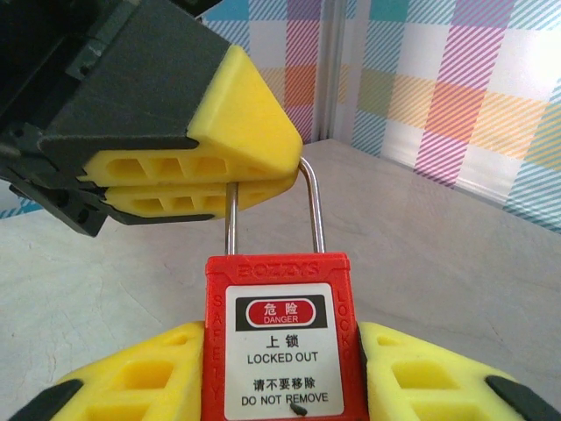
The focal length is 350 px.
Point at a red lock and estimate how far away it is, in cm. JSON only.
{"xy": [283, 353], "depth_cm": 8.0}
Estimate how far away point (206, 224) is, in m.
0.495
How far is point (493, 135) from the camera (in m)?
0.548
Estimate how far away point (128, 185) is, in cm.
10.3
